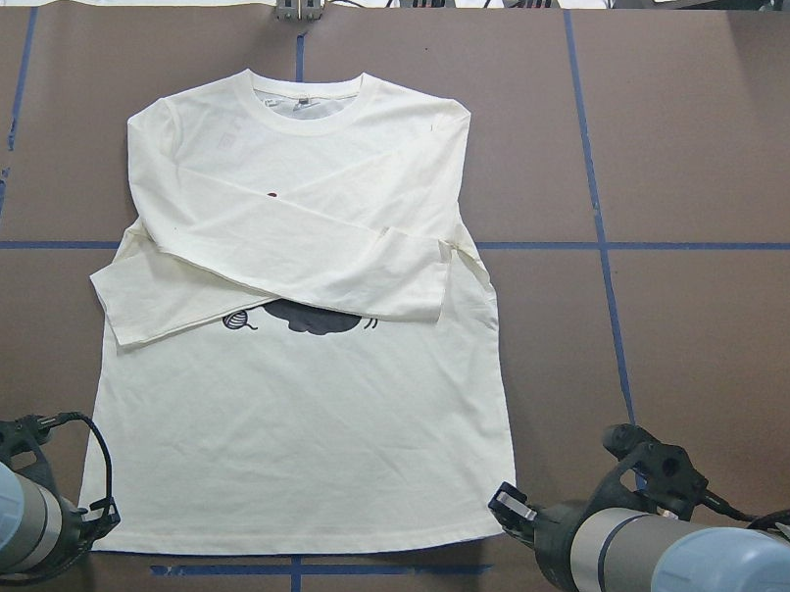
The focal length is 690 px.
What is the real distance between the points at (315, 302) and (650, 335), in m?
0.422
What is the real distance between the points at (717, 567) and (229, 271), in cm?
63.2
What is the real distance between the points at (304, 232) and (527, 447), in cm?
38.7
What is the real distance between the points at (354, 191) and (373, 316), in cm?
18.2
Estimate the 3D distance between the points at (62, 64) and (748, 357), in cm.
100.3
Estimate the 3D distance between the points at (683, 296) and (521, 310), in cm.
21.2
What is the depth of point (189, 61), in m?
1.005
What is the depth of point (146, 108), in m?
0.969
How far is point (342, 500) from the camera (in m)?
0.782
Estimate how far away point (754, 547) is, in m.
0.361
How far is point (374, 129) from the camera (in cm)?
96.5
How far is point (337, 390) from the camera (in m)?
0.817
